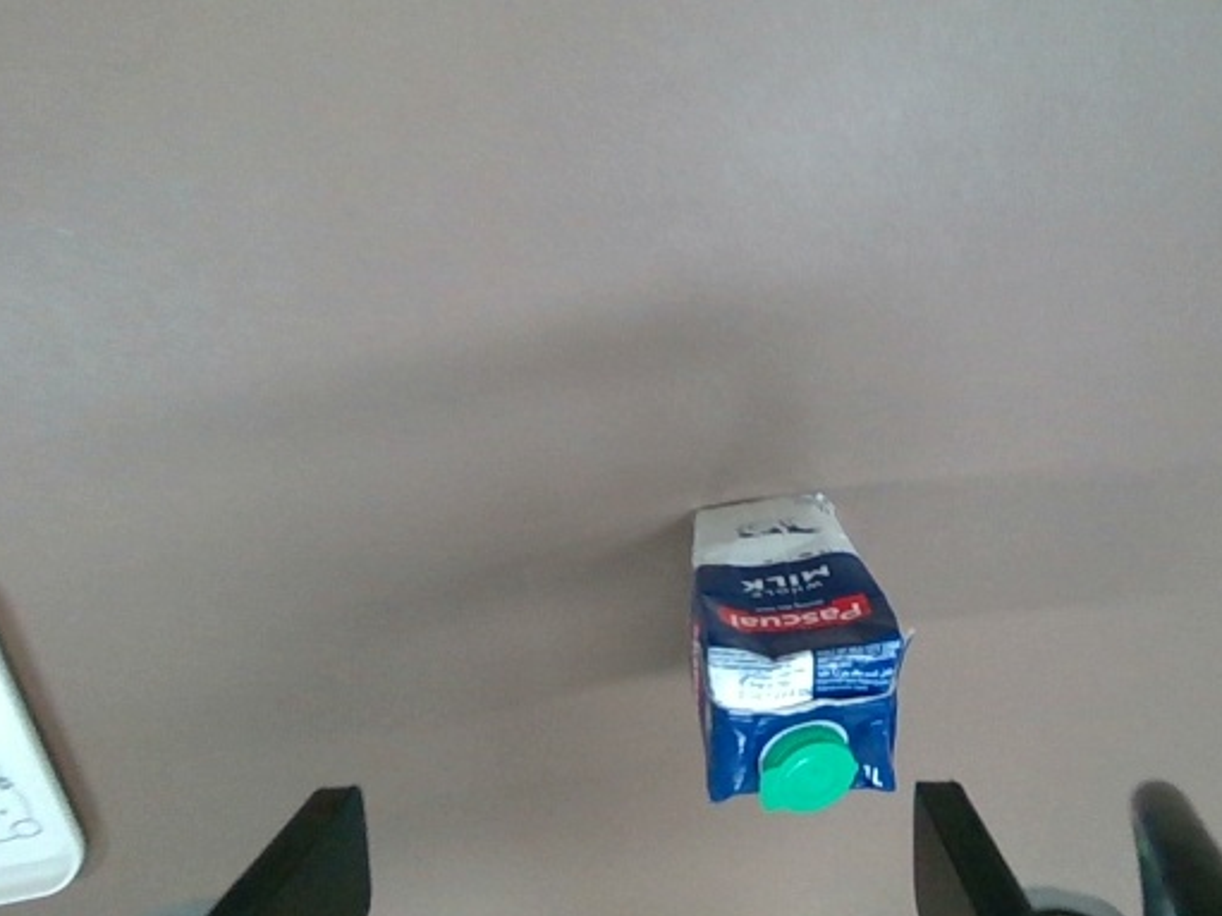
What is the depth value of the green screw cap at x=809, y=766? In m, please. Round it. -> Along the camera's viewing axis, the green screw cap at x=809, y=766 is 0.32 meters out.
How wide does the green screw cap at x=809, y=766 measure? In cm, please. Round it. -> For the green screw cap at x=809, y=766, the width is 3 centimeters.
